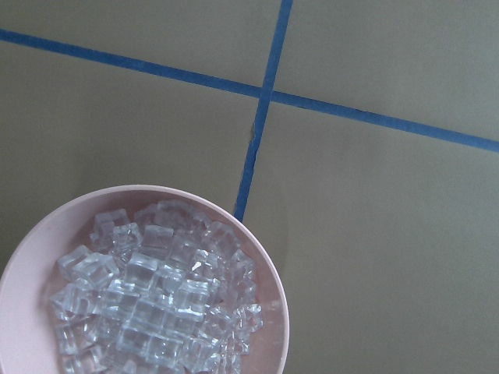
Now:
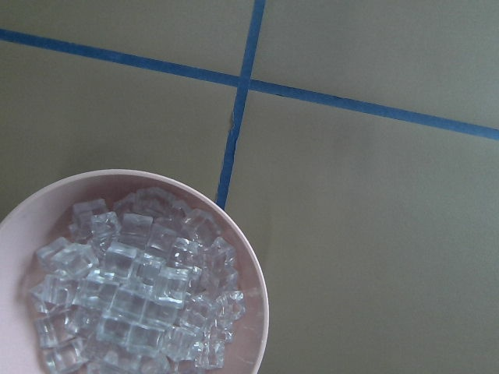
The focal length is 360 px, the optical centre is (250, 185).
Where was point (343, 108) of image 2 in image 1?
[365, 122]
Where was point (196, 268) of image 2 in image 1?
[214, 280]
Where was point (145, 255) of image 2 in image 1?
[165, 266]
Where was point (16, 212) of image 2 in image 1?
[42, 224]
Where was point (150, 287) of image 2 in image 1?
[170, 299]
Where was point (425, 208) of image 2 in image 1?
[444, 224]
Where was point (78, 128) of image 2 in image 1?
[99, 135]
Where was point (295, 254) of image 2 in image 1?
[311, 267]
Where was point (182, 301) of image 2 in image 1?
[201, 313]
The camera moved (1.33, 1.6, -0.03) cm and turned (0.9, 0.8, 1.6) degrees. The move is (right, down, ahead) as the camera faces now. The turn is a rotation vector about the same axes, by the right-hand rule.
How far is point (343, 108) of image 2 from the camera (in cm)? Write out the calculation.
Match in image 1: (365, 122)
Lens distortion: small
Corrected for the turn = (365, 122) rotated by (-0.9, -0.8, -1.6) degrees = (357, 125)
Parallax in y = 125 − 108 = 17 px
Pixels from centre = 125 − 185 = -60 px
Depth = (focal length × move down − pixels from centre × move ahead) / parallax = (360 × 1.6 − (-60) × (-0.03)) / 17 = (576 − 1.8) / 17 = 574.2 / 17 = 33.8 cm
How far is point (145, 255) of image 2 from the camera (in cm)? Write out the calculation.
Match in image 1: (165, 266)
Lens distortion: small
Corrected for the turn = (165, 266) rotated by (-0.9, -0.8, -1.6) degrees = (162, 275)
Parallax in y = 275 − 255 = 20 px
Pixels from centre = 275 − 185 = 90 px
Depth = (focal length × move down − pixels from centre × move ahead) / parallax = (360 × 1.6 − 90 × (-0.03)) / 20 = (576 − (-2.7)) / 20 = 578.7 / 20 = 28.9 cm
